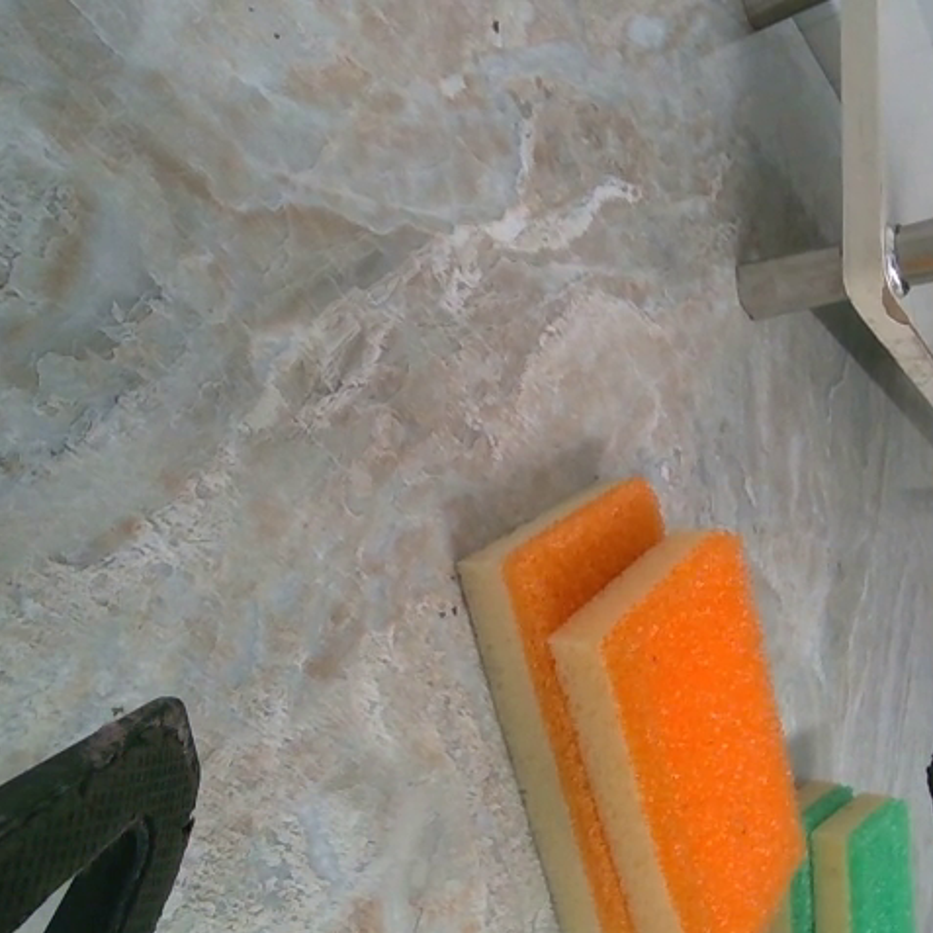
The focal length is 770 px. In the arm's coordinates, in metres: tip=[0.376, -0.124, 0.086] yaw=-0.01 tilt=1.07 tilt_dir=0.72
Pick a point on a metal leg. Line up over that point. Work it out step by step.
Metal leg: at (800, 282)
Spot straight below the gripper: (220, 689)
Error right in the picture: about 0.233 m
Error up in the picture: about 0.146 m
Picture right, in the arm's axes = (cos(yaw), sin(yaw)) = (cos(-0.01), sin(-0.01)) = (1.000, -0.010)
Picture up, in the arm's axes = (-sin(yaw), cos(yaw)) = (0.010, 1.000)
Move = error right * picture right + error up * picture up = 0.233 * (1.000, -0.010) + 0.146 * (0.010, 1.000) = (0.234, 0.144) m
New position = tip + move = (0.376, -0.124) + (0.234, 0.144) = (0.610, 0.020) m
Length of the move = sqrt(0.234^2 + 0.144^2) = 0.275 m
Already lined up (within 0.02 m)? 0.275 >= 0.02, so no
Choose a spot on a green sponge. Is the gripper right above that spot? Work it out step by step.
Green sponge: at (861, 849)
Spot straight below the gripper: (220, 689)
Error right in the picture: about 0.249 m
Error up in the picture: about -0.087 m
Picture right, in the arm's axes = (cos(yaw), sin(yaw)) = (cos(-0.01), sin(-0.01)) = (1.000, -0.010)
Picture up, in the arm's axes = (-sin(yaw), cos(yaw)) = (0.010, 1.000)
Move = error right * picture right + error up * picture up = 0.249 * (1.000, -0.010) + (-0.087) * (0.010, 1.000) = (0.248, -0.089) m
New position = tip + move = (0.376, -0.124) + (0.248, -0.089) = (0.624, -0.213) m
Length of the move = sqrt(0.248^2 + (-0.089)^2) = 0.263 m
Lined up (within 0.02 m)? 0.263 >= 0.02, so no
